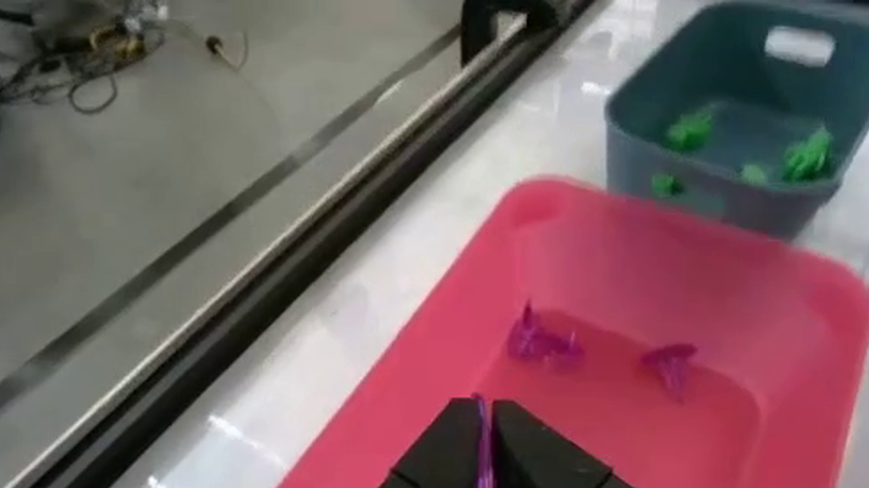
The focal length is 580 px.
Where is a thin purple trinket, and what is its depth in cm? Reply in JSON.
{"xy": [669, 361], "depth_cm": 23.8}
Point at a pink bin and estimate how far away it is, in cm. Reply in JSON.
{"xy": [637, 275], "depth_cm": 22.9}
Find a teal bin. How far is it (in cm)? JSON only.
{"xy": [779, 71], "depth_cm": 32.4}
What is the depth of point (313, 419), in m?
0.24
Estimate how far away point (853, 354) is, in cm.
16.9
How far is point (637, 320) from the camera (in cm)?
24.2
